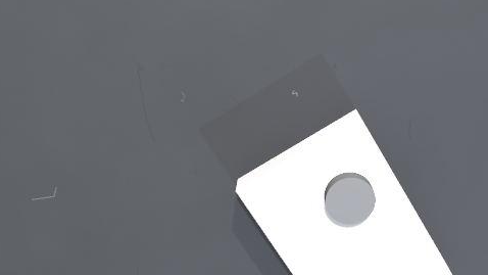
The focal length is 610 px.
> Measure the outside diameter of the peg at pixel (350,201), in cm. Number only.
2.0
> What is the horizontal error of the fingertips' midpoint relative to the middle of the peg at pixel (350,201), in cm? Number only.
3.5
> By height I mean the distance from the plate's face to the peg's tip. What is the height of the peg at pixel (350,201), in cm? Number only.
0.7
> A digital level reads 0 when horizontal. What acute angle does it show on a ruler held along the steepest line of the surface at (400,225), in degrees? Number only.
0
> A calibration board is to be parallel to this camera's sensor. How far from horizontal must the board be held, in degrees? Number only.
16
